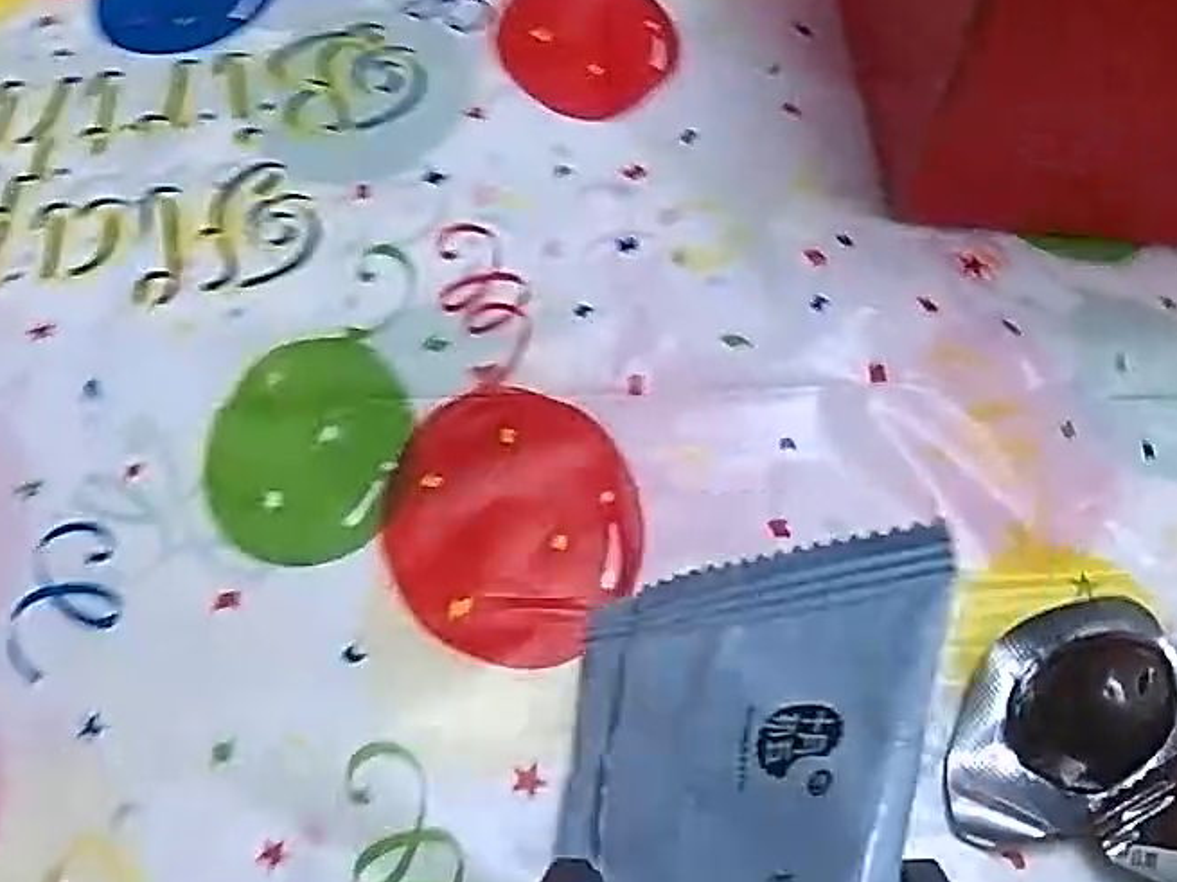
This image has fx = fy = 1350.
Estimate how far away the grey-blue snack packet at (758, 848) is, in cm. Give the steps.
Real size ≈ 3.9 cm
Endpoints: (559, 840), (900, 855)
Size in the image = √((900 − 559)² + (855 − 840)²) = 341 px
Distance from the camera = focal length × real size / size in the image = 1350 × 3.9 / 341 = 15.4 cm
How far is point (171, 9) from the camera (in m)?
0.253
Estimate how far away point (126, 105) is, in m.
0.239
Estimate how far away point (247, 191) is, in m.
0.233
